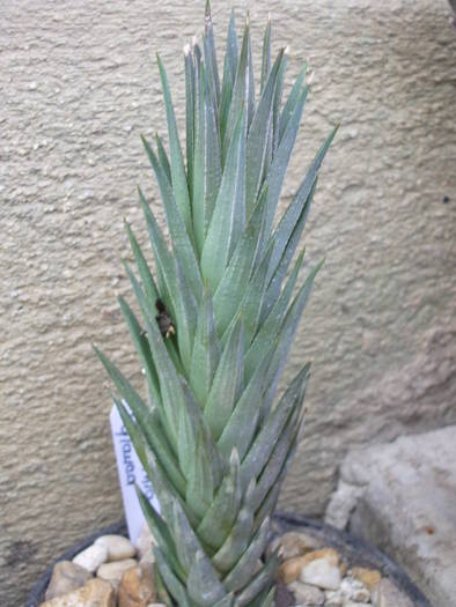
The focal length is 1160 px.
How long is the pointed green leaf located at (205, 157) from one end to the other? 6.4 centimetres.
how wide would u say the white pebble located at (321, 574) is 1.6 centimetres, roughly.
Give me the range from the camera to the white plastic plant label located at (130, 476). 50.8 centimetres from the camera.
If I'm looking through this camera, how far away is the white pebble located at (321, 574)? Estimated at 48.4 centimetres.
